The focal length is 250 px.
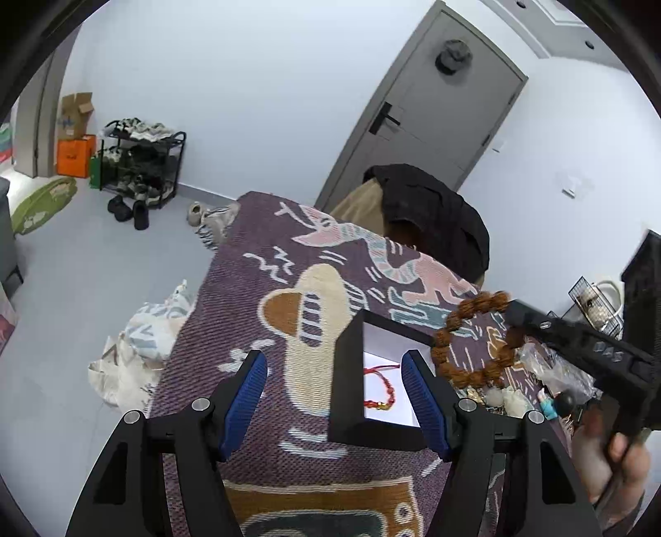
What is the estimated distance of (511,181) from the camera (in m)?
1.160

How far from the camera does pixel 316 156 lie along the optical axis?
1469 millimetres

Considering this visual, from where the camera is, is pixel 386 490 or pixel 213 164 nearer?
pixel 386 490

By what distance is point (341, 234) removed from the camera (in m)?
0.451

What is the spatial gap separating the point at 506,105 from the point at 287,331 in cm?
207.4

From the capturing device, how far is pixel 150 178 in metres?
1.201

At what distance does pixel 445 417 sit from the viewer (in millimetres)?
71

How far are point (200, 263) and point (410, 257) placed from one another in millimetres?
1133

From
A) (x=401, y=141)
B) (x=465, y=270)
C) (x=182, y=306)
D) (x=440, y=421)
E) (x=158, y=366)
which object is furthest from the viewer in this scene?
(x=401, y=141)

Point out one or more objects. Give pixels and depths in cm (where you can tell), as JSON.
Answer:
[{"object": "black box", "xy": [345, 372], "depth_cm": 21.3}, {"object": "red string bracelet", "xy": [382, 388]}]

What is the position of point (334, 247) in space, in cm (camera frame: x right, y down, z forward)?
(0.2, -6.7, 42.6)

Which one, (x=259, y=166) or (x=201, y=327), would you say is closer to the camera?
(x=201, y=327)

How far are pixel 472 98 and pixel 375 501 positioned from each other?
197.8 cm

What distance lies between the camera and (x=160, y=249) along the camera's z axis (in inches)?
44.82

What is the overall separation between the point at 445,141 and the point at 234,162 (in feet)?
4.655

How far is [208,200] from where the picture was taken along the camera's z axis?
158.8 centimetres

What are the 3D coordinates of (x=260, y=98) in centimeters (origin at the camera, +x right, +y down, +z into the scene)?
(-43.5, -113.0, 117.0)

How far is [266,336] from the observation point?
23.9 centimetres
